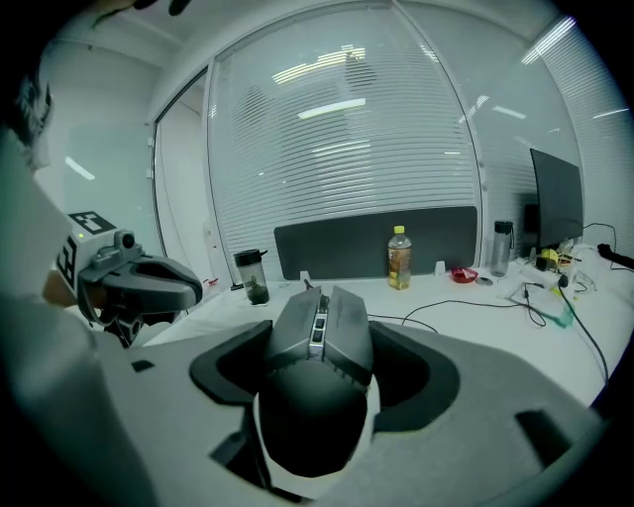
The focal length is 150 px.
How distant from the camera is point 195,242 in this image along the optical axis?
164.4 centimetres

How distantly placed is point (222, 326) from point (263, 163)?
2.179ft

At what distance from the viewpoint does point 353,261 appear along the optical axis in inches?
22.21

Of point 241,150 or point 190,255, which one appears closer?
point 241,150

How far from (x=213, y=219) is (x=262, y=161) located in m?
0.424

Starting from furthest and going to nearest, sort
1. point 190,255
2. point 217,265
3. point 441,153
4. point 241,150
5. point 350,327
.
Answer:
1. point 217,265
2. point 190,255
3. point 241,150
4. point 441,153
5. point 350,327

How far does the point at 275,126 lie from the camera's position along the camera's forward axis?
54.6 centimetres

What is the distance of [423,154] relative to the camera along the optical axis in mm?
429

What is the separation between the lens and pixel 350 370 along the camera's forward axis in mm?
72

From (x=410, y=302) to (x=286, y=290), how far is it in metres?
0.455

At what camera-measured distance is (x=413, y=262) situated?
1.649 ft

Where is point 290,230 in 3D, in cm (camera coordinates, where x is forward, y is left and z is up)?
(59.7, 10.9, 8.0)

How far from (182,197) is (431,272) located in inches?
97.95

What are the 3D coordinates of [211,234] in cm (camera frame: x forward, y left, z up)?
(174.8, 142.1, 20.9)

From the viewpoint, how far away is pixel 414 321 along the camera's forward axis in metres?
0.309

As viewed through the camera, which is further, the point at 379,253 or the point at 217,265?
the point at 217,265

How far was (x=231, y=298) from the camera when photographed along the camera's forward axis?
0.576 metres
